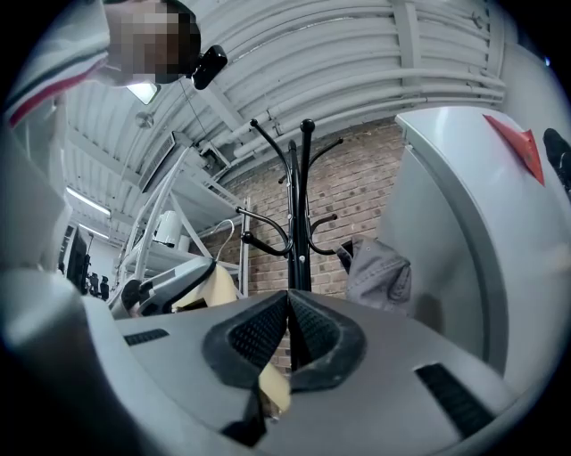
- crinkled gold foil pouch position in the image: not in frame
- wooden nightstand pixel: no wooden nightstand in view
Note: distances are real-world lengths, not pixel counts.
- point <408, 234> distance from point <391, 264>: 22 centimetres
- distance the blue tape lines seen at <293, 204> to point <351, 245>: no blue tape lines visible
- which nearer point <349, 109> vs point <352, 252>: point <352, 252>
